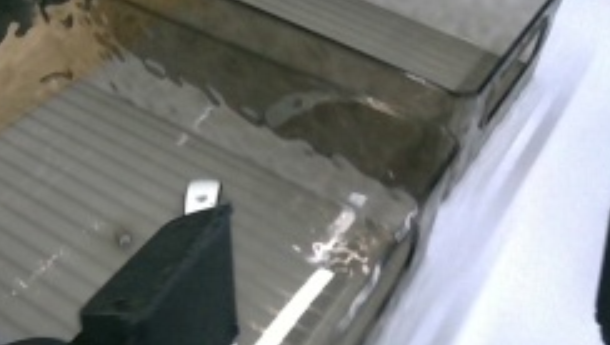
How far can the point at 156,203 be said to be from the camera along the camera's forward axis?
0.286m

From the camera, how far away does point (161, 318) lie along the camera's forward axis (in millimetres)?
70

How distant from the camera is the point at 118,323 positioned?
66 mm

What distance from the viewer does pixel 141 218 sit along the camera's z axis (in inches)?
11.01

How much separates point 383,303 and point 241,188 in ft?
0.359

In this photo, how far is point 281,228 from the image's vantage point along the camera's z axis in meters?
0.275

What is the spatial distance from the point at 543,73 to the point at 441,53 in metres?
0.071

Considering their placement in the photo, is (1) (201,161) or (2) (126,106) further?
(2) (126,106)

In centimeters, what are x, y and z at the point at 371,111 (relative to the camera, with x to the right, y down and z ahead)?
(2.8, -2.5, 22.8)

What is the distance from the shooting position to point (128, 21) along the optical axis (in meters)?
0.292

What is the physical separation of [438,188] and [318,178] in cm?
9.6

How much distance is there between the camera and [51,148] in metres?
0.313

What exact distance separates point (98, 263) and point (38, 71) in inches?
5.61

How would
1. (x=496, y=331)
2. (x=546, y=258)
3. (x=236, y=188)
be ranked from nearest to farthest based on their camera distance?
(x=496, y=331), (x=546, y=258), (x=236, y=188)

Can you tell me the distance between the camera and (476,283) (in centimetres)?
25.2

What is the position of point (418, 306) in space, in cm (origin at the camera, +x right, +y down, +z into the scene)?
(5.3, 6.2, 24.5)

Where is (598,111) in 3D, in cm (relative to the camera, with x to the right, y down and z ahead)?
(18.8, -4.0, 33.1)

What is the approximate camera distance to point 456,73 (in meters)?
0.356

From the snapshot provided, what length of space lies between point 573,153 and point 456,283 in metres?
0.122

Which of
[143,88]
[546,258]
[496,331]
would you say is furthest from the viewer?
[143,88]

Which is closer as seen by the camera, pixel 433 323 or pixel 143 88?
pixel 433 323

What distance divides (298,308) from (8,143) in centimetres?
18.8
